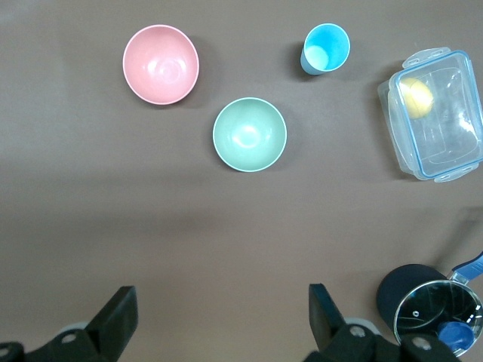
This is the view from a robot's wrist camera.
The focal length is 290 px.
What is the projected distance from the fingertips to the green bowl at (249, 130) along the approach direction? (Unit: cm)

43.0 centimetres

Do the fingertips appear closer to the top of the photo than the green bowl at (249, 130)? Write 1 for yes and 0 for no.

0

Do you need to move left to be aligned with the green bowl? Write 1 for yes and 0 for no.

0

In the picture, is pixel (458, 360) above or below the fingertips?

below

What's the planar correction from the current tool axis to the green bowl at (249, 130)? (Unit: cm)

2.7 centimetres right, 11.4 centimetres up

